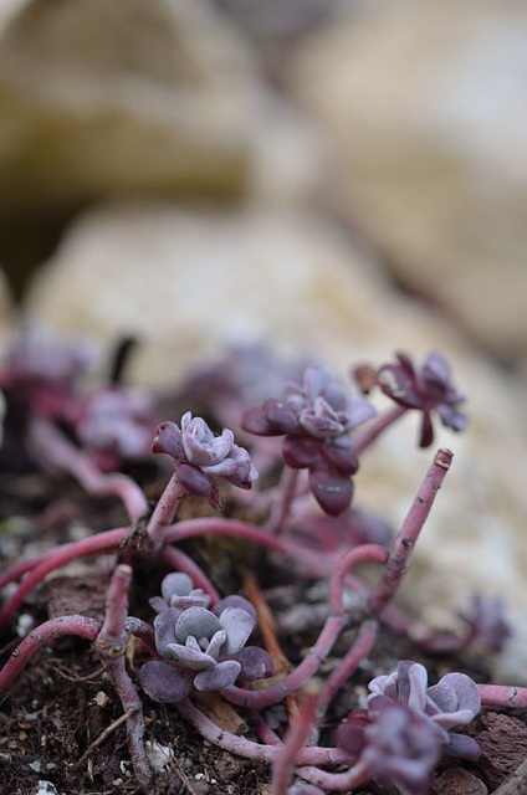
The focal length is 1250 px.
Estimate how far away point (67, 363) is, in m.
0.289
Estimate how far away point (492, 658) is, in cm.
25.9
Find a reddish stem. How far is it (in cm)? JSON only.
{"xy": [255, 747], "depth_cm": 21.1}
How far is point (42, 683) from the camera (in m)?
0.225
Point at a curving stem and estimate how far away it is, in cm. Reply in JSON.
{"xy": [410, 532], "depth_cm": 21.6}
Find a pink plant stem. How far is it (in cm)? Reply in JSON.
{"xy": [118, 671], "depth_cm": 20.9}
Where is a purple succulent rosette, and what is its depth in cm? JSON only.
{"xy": [316, 434], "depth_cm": 22.5}
